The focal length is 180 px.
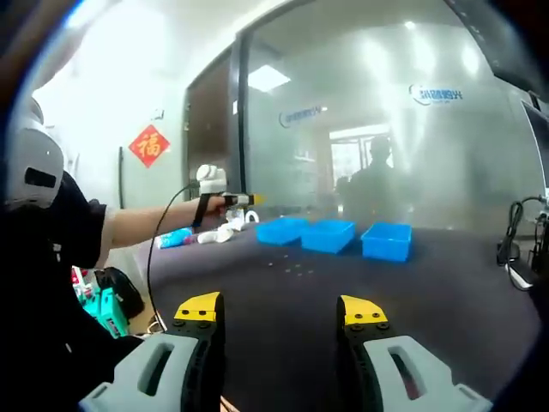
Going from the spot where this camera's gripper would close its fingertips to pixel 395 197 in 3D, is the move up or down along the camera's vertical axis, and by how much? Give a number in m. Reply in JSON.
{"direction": "up", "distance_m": 0.107}

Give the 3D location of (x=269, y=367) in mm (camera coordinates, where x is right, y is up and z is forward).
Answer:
(-14, -152, 128)

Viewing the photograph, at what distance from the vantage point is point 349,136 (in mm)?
661

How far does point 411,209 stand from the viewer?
1.832 ft

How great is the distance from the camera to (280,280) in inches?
12.69

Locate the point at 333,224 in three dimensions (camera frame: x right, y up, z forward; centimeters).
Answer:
(16.1, -4.2, 58.0)

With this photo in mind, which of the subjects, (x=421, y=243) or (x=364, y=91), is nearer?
(x=421, y=243)

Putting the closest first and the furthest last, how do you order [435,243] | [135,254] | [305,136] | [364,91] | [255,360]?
[255,360] < [435,243] < [135,254] < [364,91] < [305,136]

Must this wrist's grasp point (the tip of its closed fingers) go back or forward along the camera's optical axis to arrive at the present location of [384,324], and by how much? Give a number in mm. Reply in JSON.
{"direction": "back", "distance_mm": 62}

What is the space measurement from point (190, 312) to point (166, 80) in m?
2.27

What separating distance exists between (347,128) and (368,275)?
591 mm

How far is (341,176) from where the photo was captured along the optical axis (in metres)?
0.71

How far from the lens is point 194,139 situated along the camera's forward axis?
5.032ft

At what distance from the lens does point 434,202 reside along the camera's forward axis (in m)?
0.50

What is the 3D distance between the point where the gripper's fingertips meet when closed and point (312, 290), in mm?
170

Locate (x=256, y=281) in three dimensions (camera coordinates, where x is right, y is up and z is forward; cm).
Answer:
(-5.1, -13.2, 32.0)

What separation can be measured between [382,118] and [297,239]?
56.5 centimetres

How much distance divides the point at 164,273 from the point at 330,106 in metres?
0.84

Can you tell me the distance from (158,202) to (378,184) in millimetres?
1766

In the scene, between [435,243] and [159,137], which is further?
[159,137]

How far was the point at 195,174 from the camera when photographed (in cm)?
160.8

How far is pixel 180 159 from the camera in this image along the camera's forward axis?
1567 millimetres

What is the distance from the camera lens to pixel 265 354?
14.6 cm

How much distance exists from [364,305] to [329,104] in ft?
2.65

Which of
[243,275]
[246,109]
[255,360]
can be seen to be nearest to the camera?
[255,360]

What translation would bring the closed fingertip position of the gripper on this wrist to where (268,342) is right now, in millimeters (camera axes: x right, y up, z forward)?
(-28, -92, 37)
